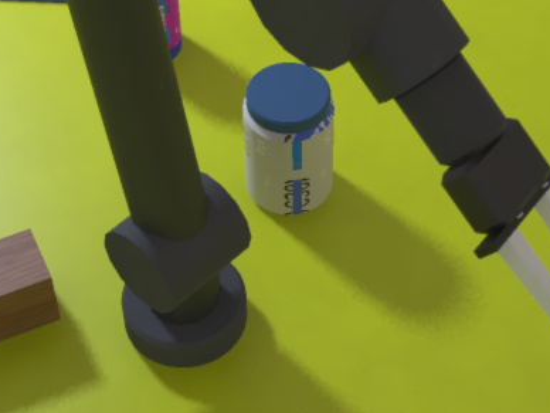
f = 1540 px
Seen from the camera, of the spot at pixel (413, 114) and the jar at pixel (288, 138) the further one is the jar at pixel (288, 138).
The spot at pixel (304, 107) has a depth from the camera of 4.3 ft.
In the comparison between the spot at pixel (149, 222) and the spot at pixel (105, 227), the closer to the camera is the spot at pixel (149, 222).
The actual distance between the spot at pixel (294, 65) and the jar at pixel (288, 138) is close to 0.2 ft.
